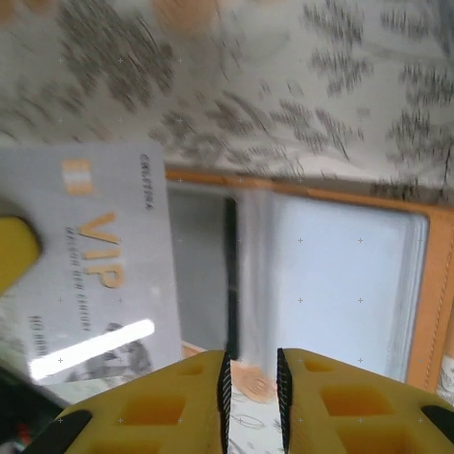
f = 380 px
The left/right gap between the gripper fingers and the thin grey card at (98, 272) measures 0.052 m left.
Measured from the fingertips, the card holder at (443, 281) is 0.081 m away.
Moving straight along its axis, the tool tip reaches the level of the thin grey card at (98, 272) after 0.038 m.
